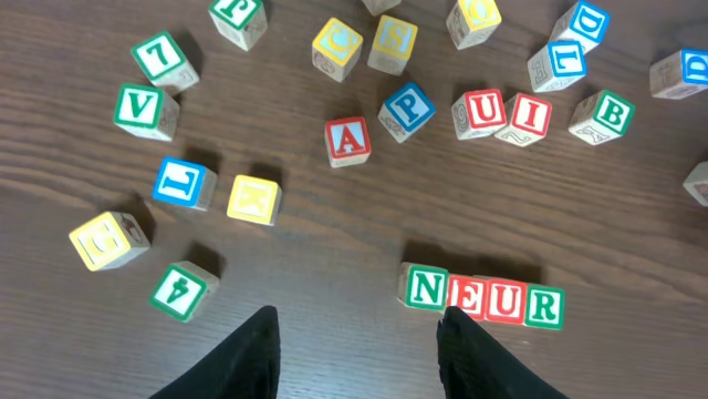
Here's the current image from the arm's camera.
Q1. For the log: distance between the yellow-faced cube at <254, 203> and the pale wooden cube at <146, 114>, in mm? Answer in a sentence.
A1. distance from the yellow-faced cube at <254, 203> to the pale wooden cube at <146, 114> is roughly 99mm

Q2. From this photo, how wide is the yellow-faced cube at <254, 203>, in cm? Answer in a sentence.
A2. In reality, the yellow-faced cube at <254, 203> is 3.4cm wide.

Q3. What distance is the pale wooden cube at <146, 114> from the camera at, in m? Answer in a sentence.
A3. The pale wooden cube at <146, 114> has a depth from the camera of 0.252m.

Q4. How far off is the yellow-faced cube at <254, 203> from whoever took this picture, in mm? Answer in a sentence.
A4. The yellow-faced cube at <254, 203> appears at a camera distance of 252mm.

